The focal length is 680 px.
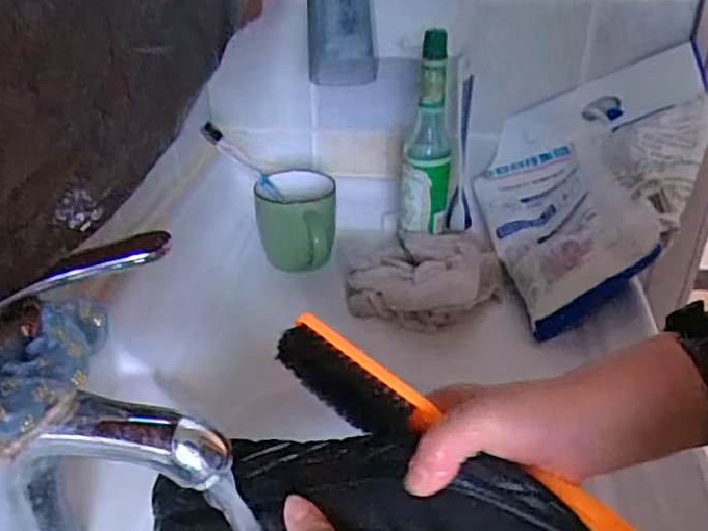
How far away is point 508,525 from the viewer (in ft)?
1.07

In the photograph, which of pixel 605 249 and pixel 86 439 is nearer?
pixel 86 439

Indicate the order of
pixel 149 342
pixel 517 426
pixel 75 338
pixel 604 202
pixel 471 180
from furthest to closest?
1. pixel 471 180
2. pixel 604 202
3. pixel 149 342
4. pixel 517 426
5. pixel 75 338

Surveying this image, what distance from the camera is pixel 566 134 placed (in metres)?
0.79

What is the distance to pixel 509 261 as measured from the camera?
27.66 inches

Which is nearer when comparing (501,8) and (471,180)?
(501,8)

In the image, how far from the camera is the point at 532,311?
2.098 feet

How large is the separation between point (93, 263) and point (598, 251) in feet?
1.50

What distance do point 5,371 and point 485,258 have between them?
19.82 inches

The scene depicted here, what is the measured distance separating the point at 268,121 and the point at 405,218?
220 millimetres

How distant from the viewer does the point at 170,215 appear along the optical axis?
759 mm

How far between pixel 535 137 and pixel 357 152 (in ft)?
0.68

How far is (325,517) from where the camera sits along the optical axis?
0.34 metres

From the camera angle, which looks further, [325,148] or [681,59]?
[325,148]

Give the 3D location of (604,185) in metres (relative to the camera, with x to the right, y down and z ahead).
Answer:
(0.238, -0.075, 0.674)

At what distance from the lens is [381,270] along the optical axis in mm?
676

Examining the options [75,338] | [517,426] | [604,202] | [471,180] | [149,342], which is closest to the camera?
[75,338]

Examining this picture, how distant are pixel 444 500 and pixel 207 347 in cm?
35.8

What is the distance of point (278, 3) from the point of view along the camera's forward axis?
2.404 feet

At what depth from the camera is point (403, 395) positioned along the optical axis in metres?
0.37

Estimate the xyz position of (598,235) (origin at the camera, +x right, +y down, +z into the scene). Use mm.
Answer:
(216, -26, 625)

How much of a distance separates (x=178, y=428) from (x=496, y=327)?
1.284 feet

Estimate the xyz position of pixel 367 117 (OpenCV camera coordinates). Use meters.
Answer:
(0.014, -0.169, 0.795)
